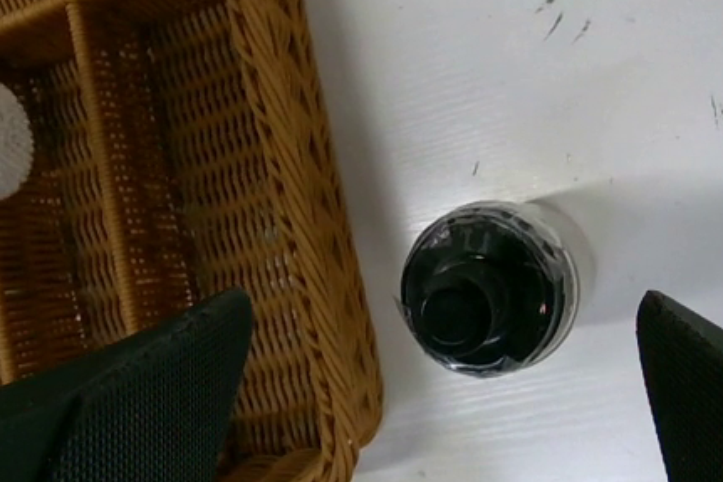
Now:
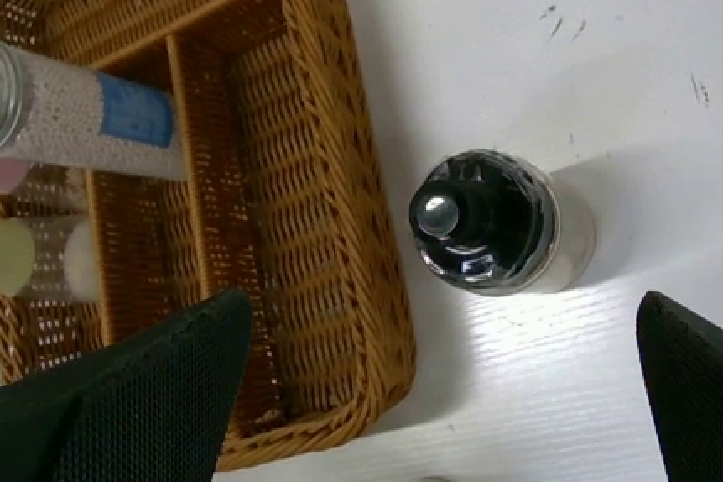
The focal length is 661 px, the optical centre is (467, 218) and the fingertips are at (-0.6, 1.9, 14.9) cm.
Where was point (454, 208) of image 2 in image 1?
[468, 311]
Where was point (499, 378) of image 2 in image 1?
[476, 417]
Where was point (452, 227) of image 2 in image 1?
[467, 335]
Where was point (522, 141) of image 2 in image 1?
[512, 157]
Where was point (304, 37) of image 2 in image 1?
[249, 23]
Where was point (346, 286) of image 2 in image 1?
[304, 322]
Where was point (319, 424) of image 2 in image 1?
out of view
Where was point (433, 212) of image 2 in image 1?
[442, 312]
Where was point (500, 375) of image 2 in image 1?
[478, 413]
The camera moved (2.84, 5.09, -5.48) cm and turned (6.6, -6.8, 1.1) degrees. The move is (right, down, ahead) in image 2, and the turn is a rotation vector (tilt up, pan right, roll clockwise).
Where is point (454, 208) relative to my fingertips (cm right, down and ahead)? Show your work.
Match in image 1: (468, 311)
Lens distortion: small
Corrected for the turn = (468, 311) rotated by (-6.6, 6.8, -1.1) degrees = (550, 391)
Parallax in y = 391 − 208 = 183 px
Pixels from centre = 391 − 218 = 173 px
Depth = (focal length × move down − pixels from centre × move ahead) ÷ parallax = (661 × 5.09 − 173 × (-5.48)) ÷ 183 = (3364.49 − (-948.04)) ÷ 183 = 4312.53 ÷ 183 = 23.6 cm
Right of the camera = (x − centre x) × depth ÷ focal length = (454 − 467) × 23.6 ÷ 661 = -0.5 cm
Down from the camera = (y − centre y) × depth ÷ focal length = (208 − 218) × 23.6 ÷ 661 = -0.4 cm
From the fingertips = (right, down, depth) − fingertips = (-0.5, -0.4, 23.6) − (-0.6, 1.9, 14.9) = (0.1, -2.3, 8.7) cm
Between the fingers? no
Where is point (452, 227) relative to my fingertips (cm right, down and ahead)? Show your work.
Match in image 1: (467, 335)
Lens distortion: small
Corrected for the turn = (467, 335) rotated by (-6.6, 6.8, -1.1) degrees = (550, 416)
Parallax in y = 416 − 227 = 189 px
Pixels from centre = 416 − 218 = 198 px
Depth = (focal length × move down − pixels from centre × move ahead) ÷ parallax = (661 × 5.09 − 198 × (-5.48)) ÷ 189 = (3364.49 − (-1085.04)) ÷ 189 = 4449.53 ÷ 189 = 23.5 cm
Right of the camera = (x − centre x) × depth ÷ focal length = (452 − 467) × 23.5 ÷ 661 = -0.5 cm
Down from the camera = (y − centre y) × depth ÷ focal length = (227 − 218) × 23.5 ÷ 661 = 0.3 cm
From the fingertips = (right, down, depth) − fingertips = (-0.5, 0.3, 23.5) − (-0.6, 1.9, 14.9) = (0.1, -1.6, 8.6) cm
Between the fingers? no
